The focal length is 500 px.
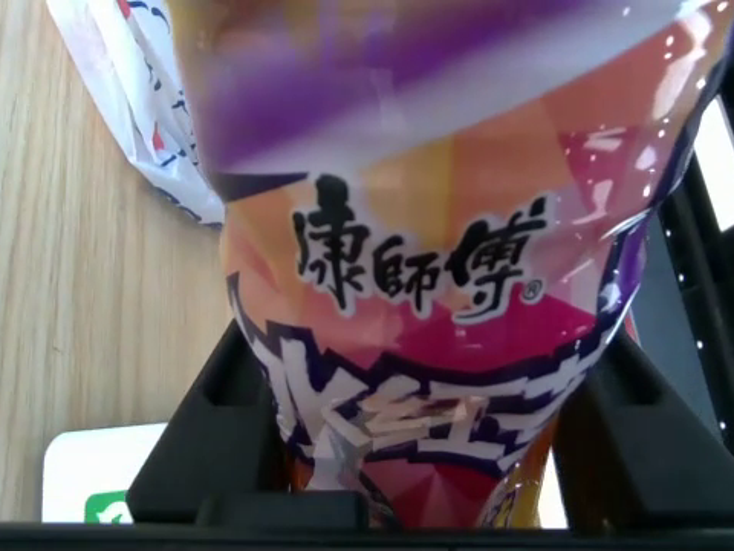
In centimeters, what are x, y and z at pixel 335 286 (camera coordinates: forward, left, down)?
(6.0, 0.4, 0.1)

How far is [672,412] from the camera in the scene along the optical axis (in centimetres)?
7.5

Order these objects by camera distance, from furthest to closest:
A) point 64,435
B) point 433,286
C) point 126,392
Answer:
1. point 126,392
2. point 64,435
3. point 433,286

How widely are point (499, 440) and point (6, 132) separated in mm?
165

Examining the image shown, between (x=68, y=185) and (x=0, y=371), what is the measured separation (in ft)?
0.220

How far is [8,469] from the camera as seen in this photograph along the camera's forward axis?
0.443ft

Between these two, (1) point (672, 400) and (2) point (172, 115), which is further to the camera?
(2) point (172, 115)

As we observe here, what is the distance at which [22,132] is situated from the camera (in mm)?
158

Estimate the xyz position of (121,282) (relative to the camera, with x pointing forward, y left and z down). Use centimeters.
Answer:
(19.2, 9.3, 0.3)

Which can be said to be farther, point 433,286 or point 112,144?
point 112,144

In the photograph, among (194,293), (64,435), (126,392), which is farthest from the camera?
(194,293)

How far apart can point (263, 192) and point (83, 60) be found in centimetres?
17.3

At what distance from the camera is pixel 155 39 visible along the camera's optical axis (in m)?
0.184

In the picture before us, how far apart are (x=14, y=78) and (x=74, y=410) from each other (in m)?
0.106

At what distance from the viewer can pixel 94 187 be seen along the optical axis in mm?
187

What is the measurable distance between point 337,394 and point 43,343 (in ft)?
0.413

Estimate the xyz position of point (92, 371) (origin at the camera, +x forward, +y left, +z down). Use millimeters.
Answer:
(171, 92, 32)

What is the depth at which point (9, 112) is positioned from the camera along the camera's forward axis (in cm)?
15.6

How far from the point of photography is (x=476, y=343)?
0.202 feet

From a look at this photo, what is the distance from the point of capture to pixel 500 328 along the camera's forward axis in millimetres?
61

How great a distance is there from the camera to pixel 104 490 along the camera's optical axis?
13.7cm
